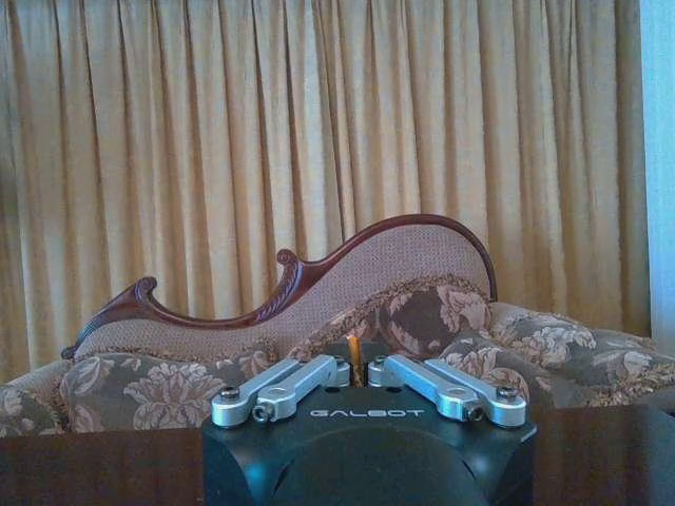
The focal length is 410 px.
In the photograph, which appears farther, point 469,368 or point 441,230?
point 441,230

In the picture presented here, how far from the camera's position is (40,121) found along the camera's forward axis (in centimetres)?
210.5

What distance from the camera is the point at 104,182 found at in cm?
212.3

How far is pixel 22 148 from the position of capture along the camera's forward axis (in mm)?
2106

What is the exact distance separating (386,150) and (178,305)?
134.6 centimetres

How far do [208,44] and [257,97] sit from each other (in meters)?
0.372

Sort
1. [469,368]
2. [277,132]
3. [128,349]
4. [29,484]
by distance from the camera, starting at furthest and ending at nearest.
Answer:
[277,132], [128,349], [469,368], [29,484]

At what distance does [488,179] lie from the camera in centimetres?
213.5

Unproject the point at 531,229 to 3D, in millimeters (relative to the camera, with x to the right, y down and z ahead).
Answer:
(1035, -139, 2151)

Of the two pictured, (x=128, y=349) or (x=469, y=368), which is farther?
(x=128, y=349)

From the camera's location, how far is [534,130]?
2.129m

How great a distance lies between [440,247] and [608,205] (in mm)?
1198

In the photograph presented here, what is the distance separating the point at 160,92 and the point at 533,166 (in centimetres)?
196.2

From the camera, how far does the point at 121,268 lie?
2142mm

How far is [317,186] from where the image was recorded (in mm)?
2074

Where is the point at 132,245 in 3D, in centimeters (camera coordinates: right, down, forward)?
(-104.5, -5.6, 214.3)

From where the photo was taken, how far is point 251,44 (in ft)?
6.882

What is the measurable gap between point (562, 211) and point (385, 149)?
38.05 inches

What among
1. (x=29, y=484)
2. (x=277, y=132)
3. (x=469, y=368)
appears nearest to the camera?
(x=29, y=484)

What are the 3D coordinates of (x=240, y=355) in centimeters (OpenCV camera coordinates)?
(-31.9, 34.7, 143.3)

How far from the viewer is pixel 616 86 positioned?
2099 mm

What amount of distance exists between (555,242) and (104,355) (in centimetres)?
207.2

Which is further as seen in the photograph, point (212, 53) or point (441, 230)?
point (212, 53)
